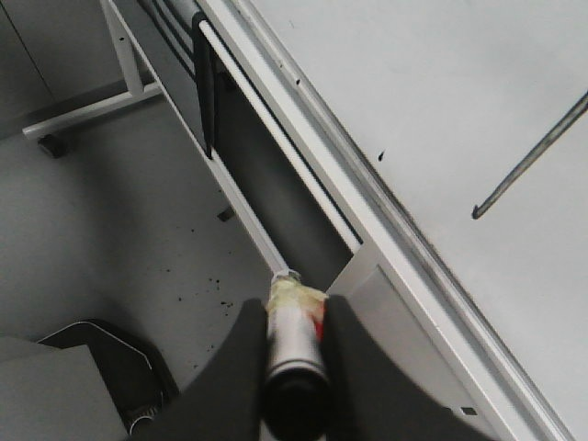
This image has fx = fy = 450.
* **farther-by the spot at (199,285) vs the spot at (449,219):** 814 millimetres
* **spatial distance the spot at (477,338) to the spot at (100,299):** 929 millimetres
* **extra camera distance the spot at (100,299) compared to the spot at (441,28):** 820 millimetres
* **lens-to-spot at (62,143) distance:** 1136 millimetres
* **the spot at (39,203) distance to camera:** 1089 millimetres
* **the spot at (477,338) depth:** 272 millimetres
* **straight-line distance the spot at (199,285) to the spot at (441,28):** 950 millimetres
